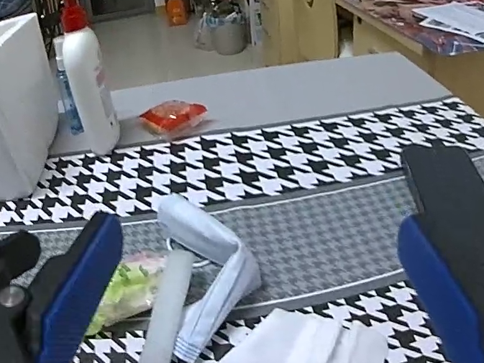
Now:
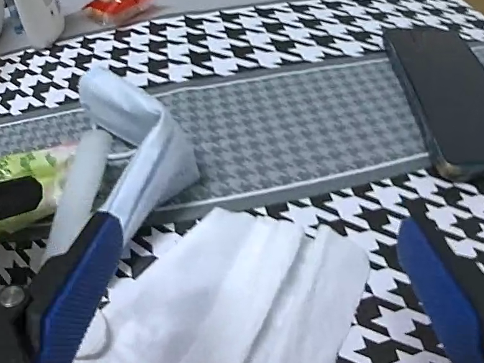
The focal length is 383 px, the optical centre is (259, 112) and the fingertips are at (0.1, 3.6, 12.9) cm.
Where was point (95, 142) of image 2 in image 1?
[182, 261]
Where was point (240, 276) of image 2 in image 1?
[297, 357]
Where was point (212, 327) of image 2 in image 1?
out of view
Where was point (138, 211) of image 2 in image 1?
[221, 315]
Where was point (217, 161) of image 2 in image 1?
[273, 270]
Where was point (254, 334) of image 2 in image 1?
out of view
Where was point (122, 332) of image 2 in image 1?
out of view
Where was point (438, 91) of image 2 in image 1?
[443, 206]
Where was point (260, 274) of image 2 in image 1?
[312, 355]
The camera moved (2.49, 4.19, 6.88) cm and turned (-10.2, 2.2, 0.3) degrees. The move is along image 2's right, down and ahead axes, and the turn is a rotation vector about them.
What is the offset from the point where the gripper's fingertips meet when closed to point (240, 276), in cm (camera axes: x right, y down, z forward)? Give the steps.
Match in image 1: (297, 357)
Lens distortion: too large to triangulate
Estimated depth ≈ 15.7 cm
Right of the camera ≈ -0.8 cm
Down from the camera ≈ 7.2 cm
Offset = (right, down, depth) - fingertips = (-0.8, 7.2, 15.7) - (0.1, 3.6, 12.9) = (-0.9, 3.6, 2.8) cm
Between the fingers? no
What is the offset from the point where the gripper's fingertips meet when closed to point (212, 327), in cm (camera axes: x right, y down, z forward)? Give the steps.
Match in image 1: out of view, so can't triangulate
Estimated depth ≈ 14.1 cm
Right of the camera ≈ -1.9 cm
Down from the camera ≈ 9.0 cm
Offset = (right, down, depth) - fingertips = (-1.9, 9.0, 14.1) - (0.1, 3.6, 12.9) = (-2.0, 5.4, 1.2) cm
Between the fingers? no
